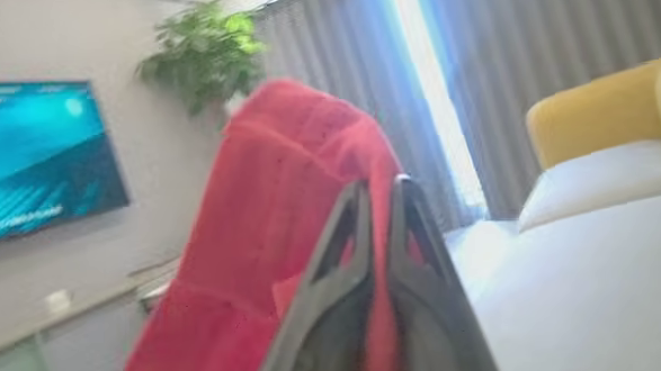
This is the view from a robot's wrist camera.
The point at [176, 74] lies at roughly 358.9 cm from the camera.
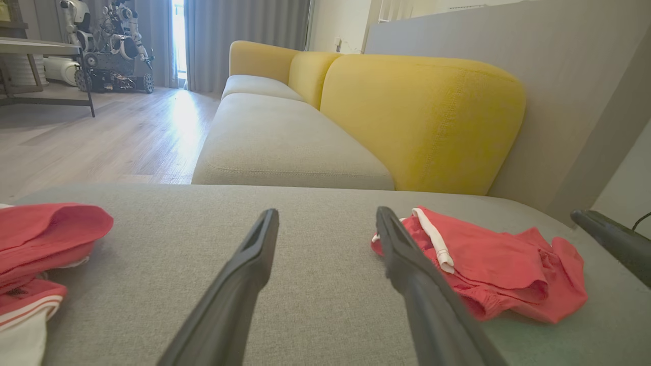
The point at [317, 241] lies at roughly 32.6 cm from the camera.
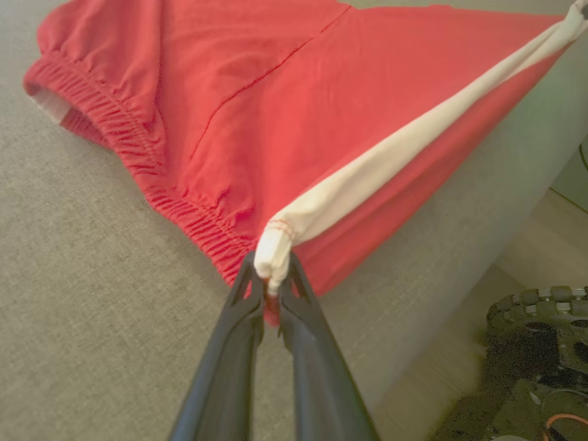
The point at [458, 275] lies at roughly 18.0 cm from the camera.
